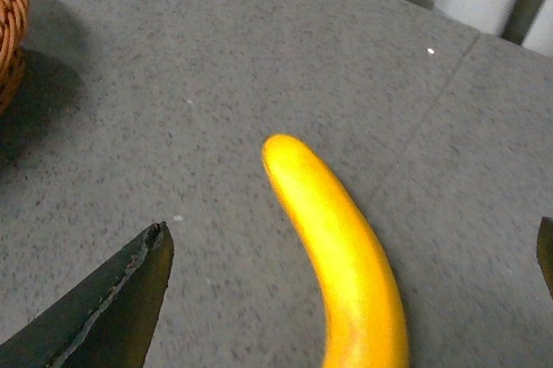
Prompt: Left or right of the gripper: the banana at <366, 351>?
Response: right

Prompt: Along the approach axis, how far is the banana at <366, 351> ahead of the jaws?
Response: 48 mm

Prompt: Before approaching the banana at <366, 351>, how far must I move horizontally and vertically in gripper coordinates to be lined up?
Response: right: 19 mm and down: 114 mm

